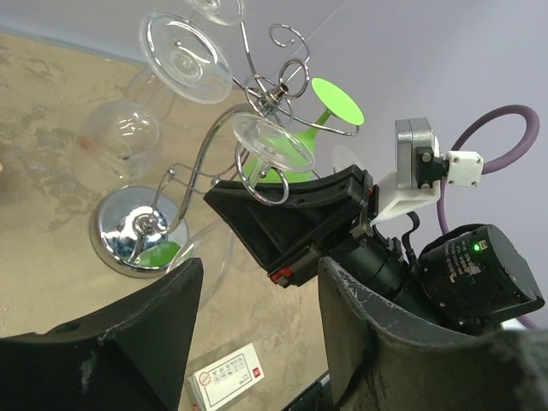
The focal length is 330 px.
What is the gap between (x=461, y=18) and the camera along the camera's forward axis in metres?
0.646

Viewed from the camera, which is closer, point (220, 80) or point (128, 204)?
point (220, 80)

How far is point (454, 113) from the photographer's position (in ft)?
2.185

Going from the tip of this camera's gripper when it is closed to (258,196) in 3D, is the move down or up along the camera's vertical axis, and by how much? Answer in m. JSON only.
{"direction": "up", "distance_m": 0.034}

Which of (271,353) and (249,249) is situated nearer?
(249,249)

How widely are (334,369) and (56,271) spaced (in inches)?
16.86

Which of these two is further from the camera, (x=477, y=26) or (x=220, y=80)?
(x=477, y=26)

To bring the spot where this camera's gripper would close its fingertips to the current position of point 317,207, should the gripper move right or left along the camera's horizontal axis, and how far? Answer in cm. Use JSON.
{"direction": "right", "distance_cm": 3.6}

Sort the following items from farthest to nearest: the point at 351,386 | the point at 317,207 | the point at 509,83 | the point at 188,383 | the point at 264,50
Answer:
the point at 264,50
the point at 509,83
the point at 188,383
the point at 317,207
the point at 351,386

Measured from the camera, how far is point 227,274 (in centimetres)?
58.9

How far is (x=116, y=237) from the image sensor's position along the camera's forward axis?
0.474m

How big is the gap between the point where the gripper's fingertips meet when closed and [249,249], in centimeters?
12.2

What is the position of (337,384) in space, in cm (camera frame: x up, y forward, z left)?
(-5.5, 10.3, -1.9)

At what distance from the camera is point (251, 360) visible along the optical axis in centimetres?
50.3

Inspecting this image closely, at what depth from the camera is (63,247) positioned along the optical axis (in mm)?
433

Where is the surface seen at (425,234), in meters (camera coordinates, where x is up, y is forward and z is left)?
(-0.056, 0.719, -0.320)

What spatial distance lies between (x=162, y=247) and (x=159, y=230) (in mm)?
27

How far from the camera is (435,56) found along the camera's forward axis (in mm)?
681

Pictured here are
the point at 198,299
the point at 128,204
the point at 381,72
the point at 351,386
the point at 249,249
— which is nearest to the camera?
the point at 351,386

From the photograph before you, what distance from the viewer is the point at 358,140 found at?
0.805 m

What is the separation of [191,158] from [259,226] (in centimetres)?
44.2

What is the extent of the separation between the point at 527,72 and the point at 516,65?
0.075ft

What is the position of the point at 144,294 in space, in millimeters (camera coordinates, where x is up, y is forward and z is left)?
(-25, 98, 40)

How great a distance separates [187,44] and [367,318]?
0.731 ft

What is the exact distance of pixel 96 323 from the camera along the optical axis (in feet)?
0.249

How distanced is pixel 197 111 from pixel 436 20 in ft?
1.755

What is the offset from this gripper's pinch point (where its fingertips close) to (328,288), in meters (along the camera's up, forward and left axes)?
(-0.004, -0.028, -0.026)
